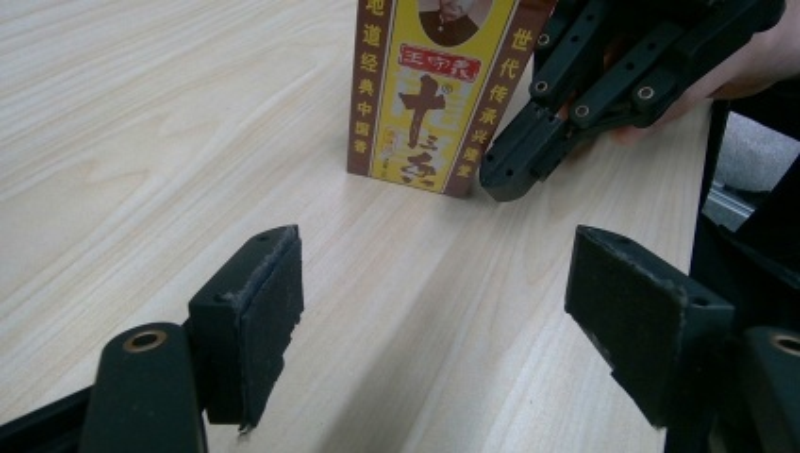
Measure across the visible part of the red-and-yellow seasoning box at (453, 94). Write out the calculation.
True size ~ 6.0 cm
Endpoints: (354, 89), (508, 98)
Size in the image = sqrt((508 - 354)**2 + (98 - 89)**2) = 154 px
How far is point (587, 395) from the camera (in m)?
0.16
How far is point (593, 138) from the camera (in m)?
0.25
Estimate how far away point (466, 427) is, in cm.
14.4
